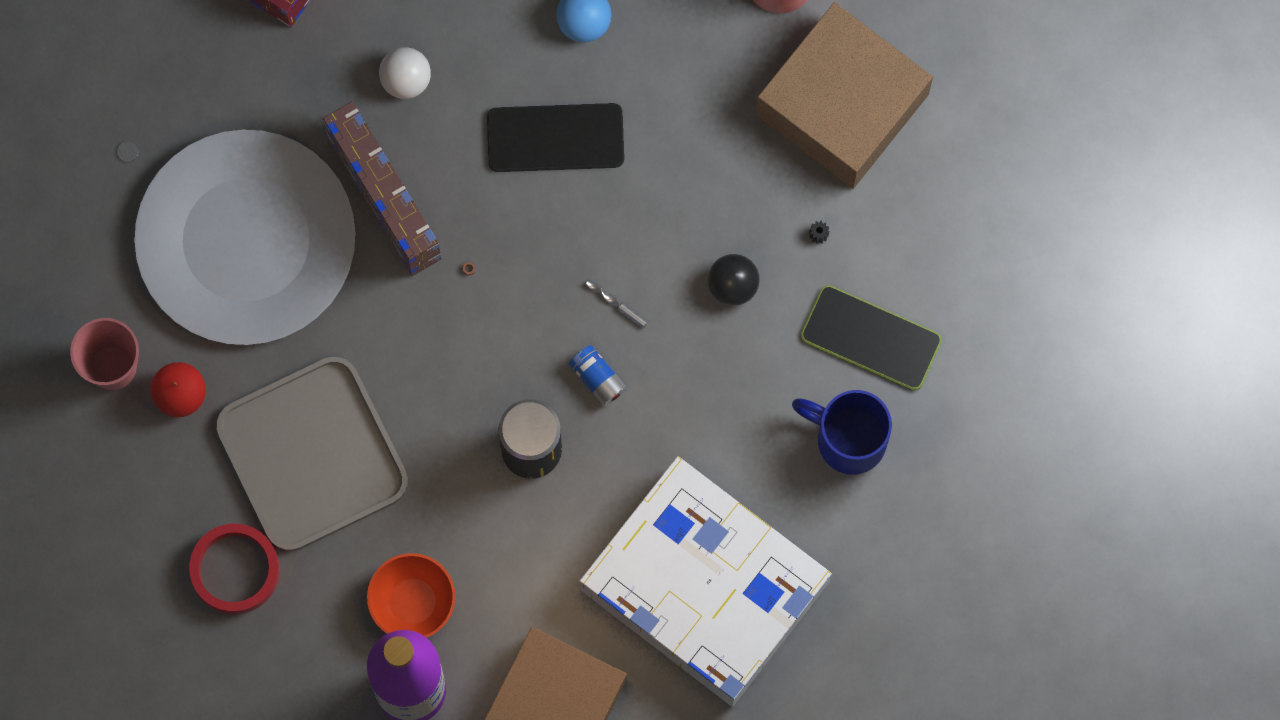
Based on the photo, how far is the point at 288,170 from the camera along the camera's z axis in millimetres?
5351

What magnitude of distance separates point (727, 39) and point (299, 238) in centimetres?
52.2

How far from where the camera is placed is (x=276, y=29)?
5394mm

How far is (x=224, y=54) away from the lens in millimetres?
5388

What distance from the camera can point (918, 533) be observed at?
208.10 inches

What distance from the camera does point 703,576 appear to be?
17.094 ft

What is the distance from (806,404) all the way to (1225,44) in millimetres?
636

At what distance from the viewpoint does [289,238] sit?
17.529 feet

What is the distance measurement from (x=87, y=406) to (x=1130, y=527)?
1.142 meters

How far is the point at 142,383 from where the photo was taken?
5.314 metres

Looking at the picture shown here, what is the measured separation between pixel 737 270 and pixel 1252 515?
61.9cm

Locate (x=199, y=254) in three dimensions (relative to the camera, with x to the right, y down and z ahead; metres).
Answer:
(-0.483, -0.116, 5.339)

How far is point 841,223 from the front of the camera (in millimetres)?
5353

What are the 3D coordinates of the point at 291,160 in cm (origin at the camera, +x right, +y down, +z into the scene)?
(-38.3, -21.9, 535.0)
